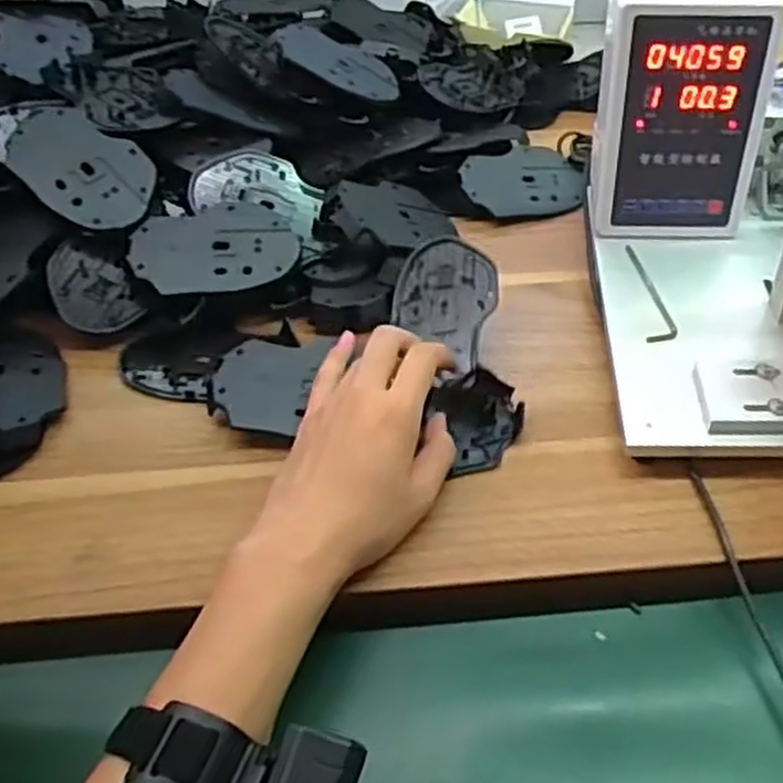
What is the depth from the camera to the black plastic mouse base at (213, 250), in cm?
58.1
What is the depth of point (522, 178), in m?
0.705
